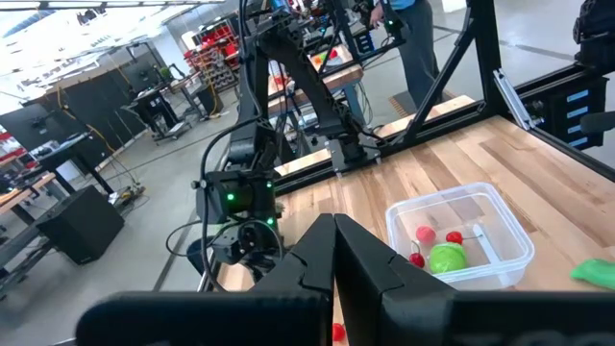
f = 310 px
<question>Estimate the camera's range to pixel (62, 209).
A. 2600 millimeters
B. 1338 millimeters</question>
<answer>A.</answer>
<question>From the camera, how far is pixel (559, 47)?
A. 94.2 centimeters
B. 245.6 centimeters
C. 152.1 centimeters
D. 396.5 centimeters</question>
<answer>B.</answer>
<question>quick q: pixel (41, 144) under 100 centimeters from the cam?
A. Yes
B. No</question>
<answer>B.</answer>
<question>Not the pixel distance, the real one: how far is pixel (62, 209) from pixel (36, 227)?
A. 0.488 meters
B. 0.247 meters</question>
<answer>B.</answer>
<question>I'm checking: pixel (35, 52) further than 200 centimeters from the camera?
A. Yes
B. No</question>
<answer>A.</answer>
